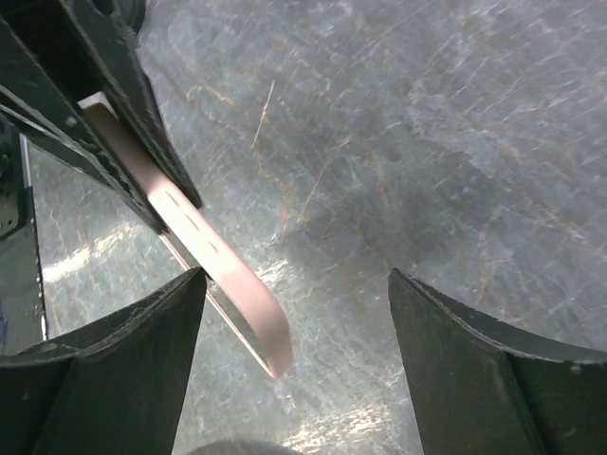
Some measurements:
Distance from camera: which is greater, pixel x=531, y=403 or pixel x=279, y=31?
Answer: Pixel x=279, y=31
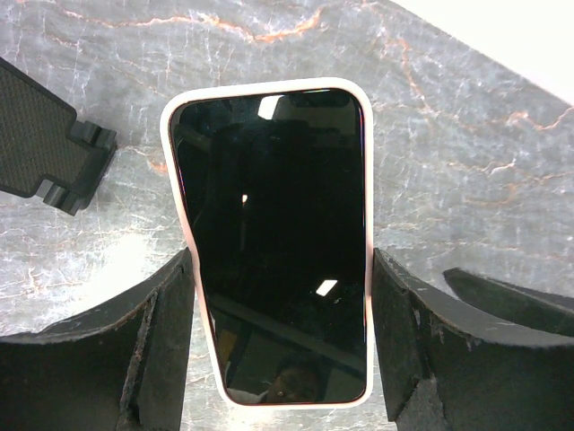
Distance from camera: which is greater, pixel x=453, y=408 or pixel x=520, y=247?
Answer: Pixel x=520, y=247
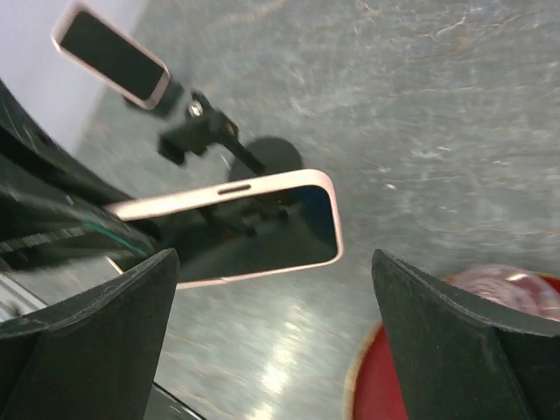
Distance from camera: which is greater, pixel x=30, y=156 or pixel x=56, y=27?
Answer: Pixel x=56, y=27
